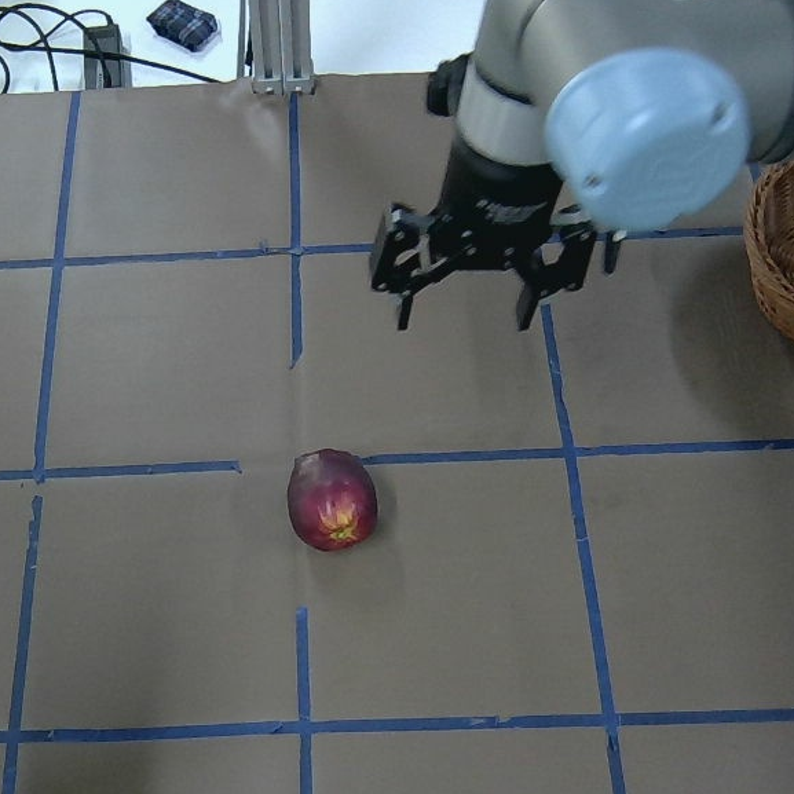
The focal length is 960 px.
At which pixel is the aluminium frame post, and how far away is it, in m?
(274, 39), 0.999 m
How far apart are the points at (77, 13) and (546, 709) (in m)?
1.022
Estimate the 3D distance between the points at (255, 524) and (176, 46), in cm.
69.5
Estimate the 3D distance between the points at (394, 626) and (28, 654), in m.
0.315
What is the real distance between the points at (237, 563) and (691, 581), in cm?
39.0
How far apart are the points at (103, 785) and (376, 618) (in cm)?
26.3
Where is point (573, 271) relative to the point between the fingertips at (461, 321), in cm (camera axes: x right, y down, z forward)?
6.6, -2.4, -6.1
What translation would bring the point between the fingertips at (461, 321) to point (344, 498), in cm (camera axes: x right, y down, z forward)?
-8.5, 13.6, 6.0
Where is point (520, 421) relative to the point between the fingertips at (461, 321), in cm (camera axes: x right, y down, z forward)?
8.5, 6.7, 16.1
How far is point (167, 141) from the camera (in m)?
1.050
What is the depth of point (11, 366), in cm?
94.5
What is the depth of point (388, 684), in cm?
79.7
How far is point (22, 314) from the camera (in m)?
0.972
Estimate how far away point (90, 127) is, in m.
1.065
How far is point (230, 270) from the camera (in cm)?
98.2
